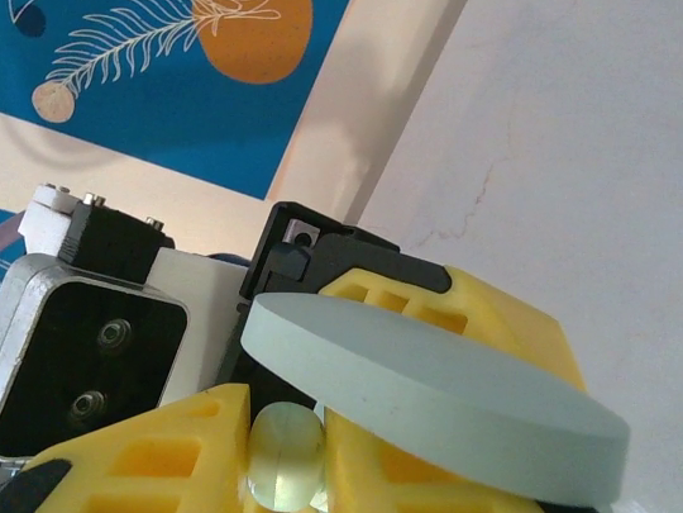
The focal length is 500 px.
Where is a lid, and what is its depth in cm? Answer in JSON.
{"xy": [462, 405], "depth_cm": 5.7}
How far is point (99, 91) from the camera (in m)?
0.63
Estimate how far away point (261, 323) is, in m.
0.08
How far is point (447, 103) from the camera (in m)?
0.62
